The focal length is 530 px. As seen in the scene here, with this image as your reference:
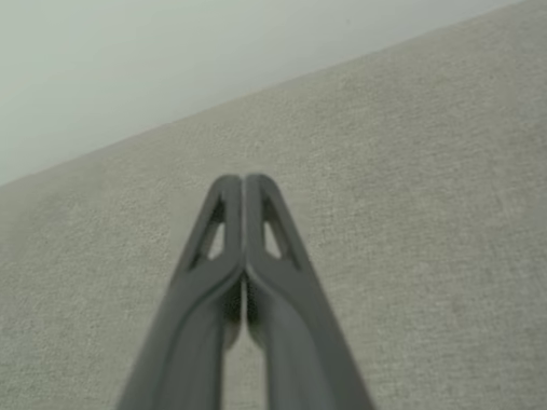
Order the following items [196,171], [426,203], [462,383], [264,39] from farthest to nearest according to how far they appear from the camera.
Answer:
[264,39], [196,171], [426,203], [462,383]

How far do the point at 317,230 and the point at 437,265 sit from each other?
75 mm

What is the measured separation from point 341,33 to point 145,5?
0.25 metres

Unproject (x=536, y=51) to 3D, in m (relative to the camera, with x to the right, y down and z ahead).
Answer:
(0.177, -0.104, 0.359)

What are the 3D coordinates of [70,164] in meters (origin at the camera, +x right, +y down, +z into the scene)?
(-0.234, -0.047, 0.593)

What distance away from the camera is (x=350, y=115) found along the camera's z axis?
1.294 ft

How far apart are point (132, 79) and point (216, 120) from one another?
283 mm

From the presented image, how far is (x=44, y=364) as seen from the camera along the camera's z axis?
0.33 meters

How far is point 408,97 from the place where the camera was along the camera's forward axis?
380 millimetres

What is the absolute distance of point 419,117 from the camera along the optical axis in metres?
0.36

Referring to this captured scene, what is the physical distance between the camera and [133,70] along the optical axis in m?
0.71

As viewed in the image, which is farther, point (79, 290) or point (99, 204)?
point (99, 204)

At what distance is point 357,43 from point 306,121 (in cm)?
28.3

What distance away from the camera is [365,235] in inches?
11.64

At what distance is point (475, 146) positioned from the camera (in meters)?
0.31

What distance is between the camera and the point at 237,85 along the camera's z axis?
709mm

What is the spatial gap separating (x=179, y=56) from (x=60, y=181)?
0.808ft

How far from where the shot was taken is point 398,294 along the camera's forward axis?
0.858ft

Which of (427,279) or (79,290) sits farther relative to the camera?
(79,290)

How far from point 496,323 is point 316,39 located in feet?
1.62

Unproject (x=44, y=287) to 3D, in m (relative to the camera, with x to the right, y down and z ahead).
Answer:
(-0.174, 0.063, 0.396)

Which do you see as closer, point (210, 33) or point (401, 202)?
point (401, 202)

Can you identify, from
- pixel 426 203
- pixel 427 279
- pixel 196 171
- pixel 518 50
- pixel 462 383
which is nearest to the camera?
pixel 462 383
